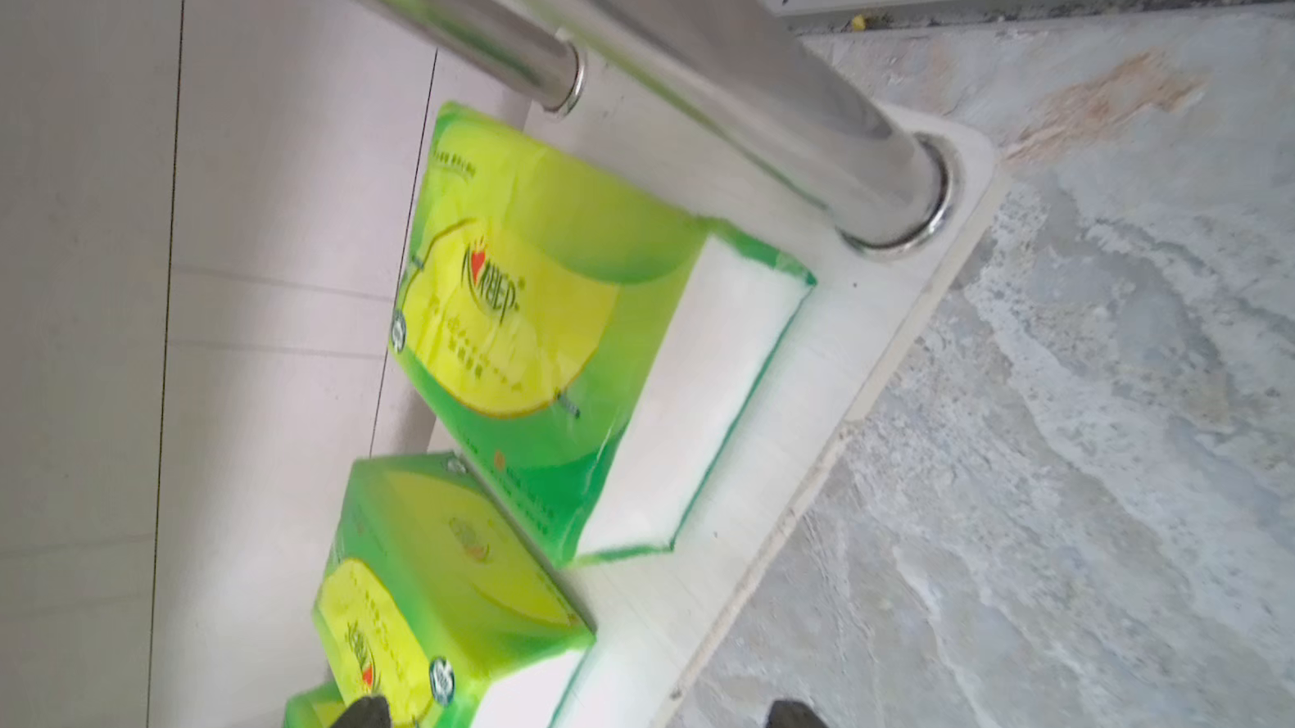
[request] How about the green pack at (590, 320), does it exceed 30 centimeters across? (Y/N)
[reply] N
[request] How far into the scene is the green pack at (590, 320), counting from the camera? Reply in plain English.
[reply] Estimated at 14.9 centimeters.
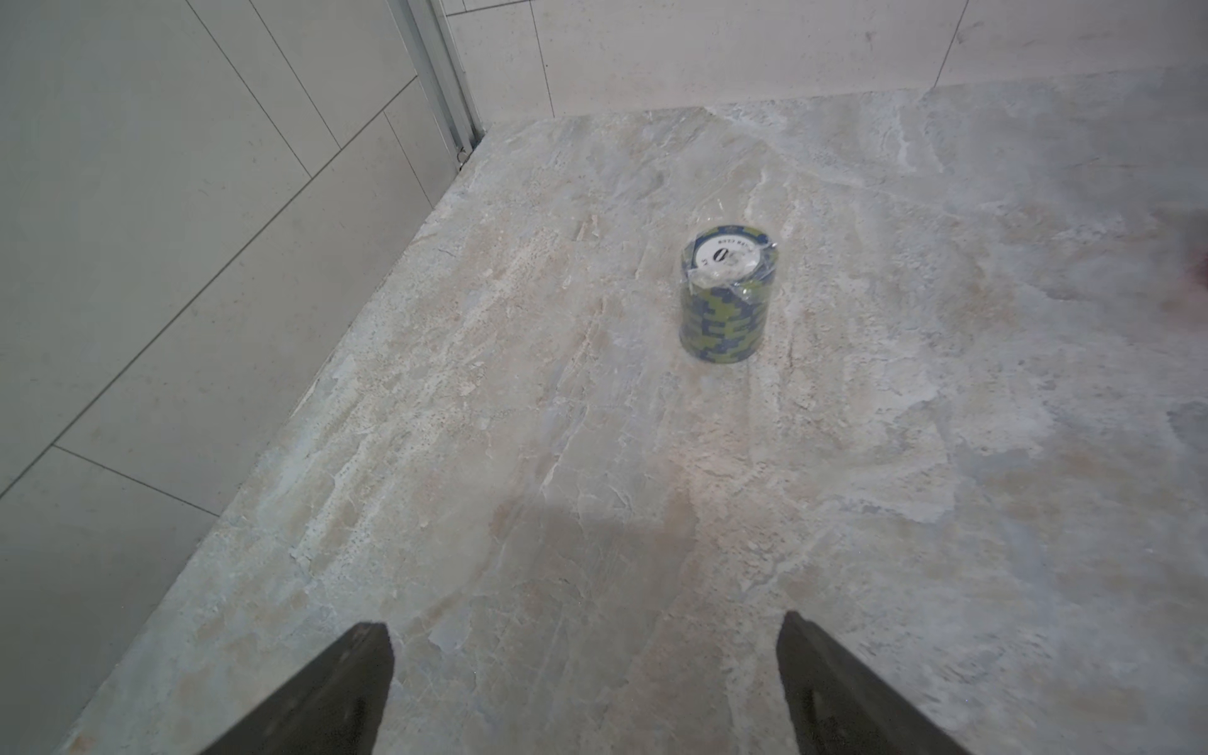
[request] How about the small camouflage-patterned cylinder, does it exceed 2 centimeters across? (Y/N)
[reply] Y
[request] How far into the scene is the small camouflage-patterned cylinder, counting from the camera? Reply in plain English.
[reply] Estimated at 17.1 centimeters.
